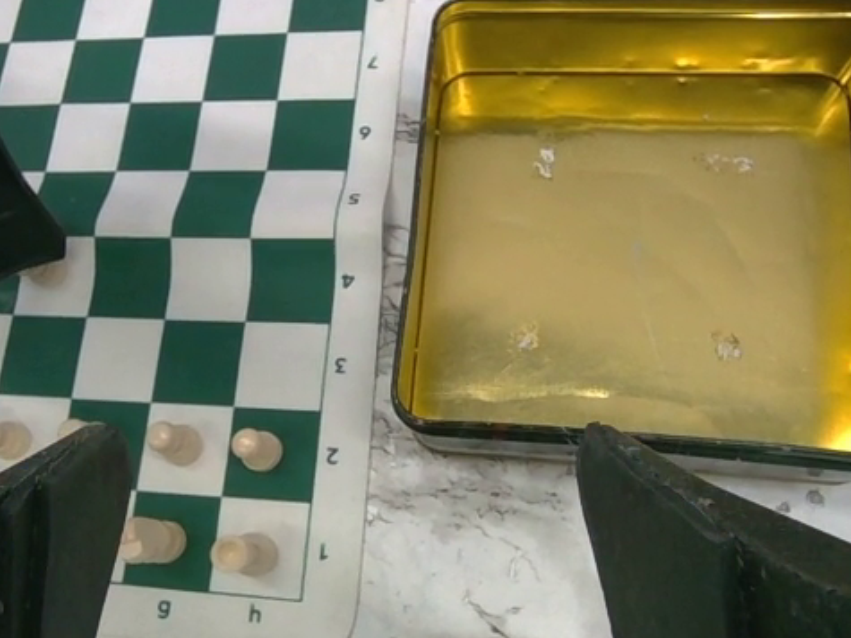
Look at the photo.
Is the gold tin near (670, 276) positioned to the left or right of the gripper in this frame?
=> The answer is right.
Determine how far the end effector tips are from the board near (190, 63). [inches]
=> The fingertips are 11.3 inches from the board near (190, 63).
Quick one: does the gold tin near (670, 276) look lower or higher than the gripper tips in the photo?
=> The gold tin near (670, 276) is higher in the photo.
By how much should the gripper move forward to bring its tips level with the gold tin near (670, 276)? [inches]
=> 5.4 inches forward.
